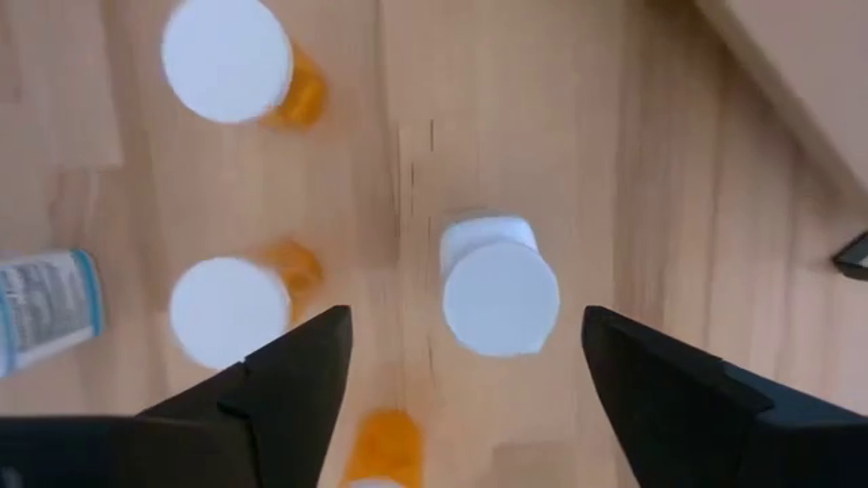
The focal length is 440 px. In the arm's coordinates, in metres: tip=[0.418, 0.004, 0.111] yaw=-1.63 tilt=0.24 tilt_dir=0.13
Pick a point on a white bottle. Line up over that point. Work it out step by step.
White bottle: at (501, 294)
Where the gripper would land: (467, 289)
Gap right in the image ≈ 0.011 m
Gap up in the image ≈ -0.001 m
Image right, in the arm's axes = (cos(yaw), sin(yaw)) = (cos(-1.63), sin(-1.63)) = (-0.059, -0.998)
Image up, in the arm's axes = (-sin(yaw), cos(yaw)) = (0.998, -0.059)
Move = gap right × image right + gap up × image up = 0.011 × (-0.059, -0.998) + (-0.001) × (0.998, -0.059) = (-0.002, -0.011) m
Goal = tip + move = (0.418, 0.004) + (-0.002, -0.011) = (0.416, -0.007) m
Distance to move = √((-0.002)² + (-0.011)²) = 0.011 m
Lined up before the move (within 0.02 m)? 0.011 < 0.02, so yes
